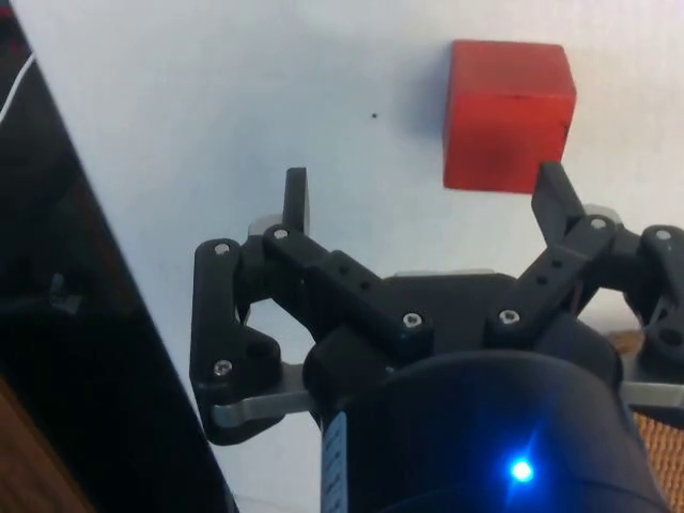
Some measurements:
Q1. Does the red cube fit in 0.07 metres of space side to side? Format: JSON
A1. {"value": true}

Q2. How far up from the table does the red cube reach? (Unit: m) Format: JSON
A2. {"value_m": 0.06}

